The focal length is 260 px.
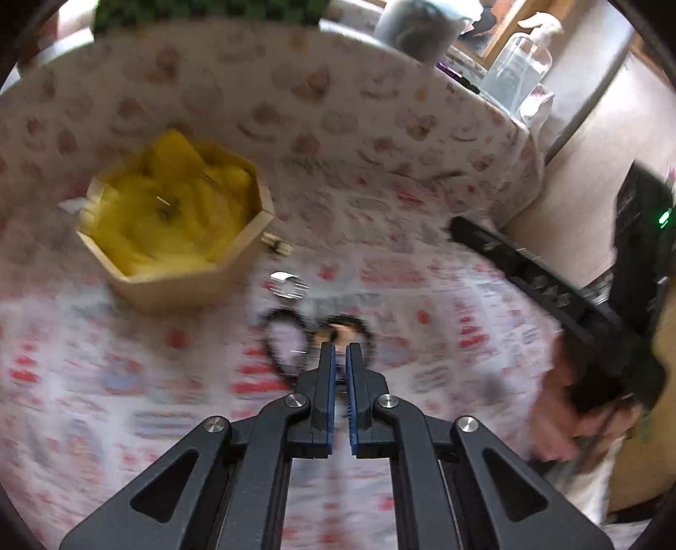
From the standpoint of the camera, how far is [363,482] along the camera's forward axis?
0.122 m

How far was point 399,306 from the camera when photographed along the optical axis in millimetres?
196

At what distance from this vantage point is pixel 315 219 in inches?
8.32

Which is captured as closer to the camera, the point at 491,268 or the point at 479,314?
the point at 479,314

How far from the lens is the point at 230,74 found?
14.7 cm

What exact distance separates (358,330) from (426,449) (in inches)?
4.72

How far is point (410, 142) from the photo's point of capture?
0.260 metres

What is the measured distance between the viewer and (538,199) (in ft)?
1.065

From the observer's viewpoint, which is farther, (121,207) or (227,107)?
(227,107)

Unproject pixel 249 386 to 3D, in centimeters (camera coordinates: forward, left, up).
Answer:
(13.2, 4.9, -5.8)

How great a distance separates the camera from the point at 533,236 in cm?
34.7

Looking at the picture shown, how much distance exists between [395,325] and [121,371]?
185mm

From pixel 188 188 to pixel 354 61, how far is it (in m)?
0.173

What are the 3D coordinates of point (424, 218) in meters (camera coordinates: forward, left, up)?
(0.271, -0.098, 0.072)

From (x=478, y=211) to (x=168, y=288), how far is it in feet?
1.150

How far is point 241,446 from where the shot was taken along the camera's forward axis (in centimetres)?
6.1

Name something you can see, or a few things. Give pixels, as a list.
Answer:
- dark bead bracelet (283, 339)
- silver ring (290, 286)
